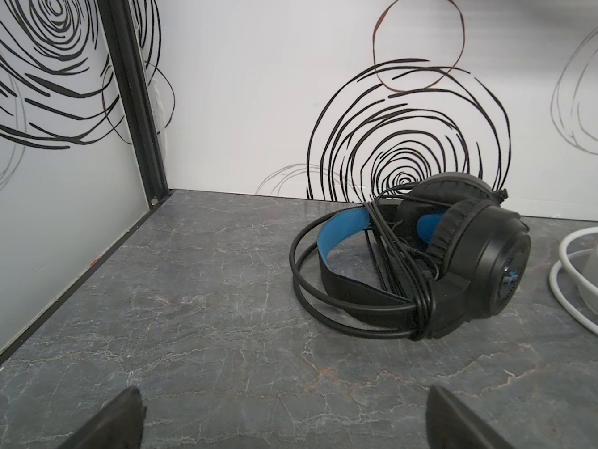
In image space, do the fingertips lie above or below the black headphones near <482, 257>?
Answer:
below
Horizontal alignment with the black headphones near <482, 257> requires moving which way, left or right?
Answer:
right
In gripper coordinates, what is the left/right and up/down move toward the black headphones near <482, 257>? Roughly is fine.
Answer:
right: 157 millimeters, down: 37 millimeters
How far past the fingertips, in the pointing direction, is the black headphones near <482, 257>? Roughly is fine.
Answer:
137 millimeters
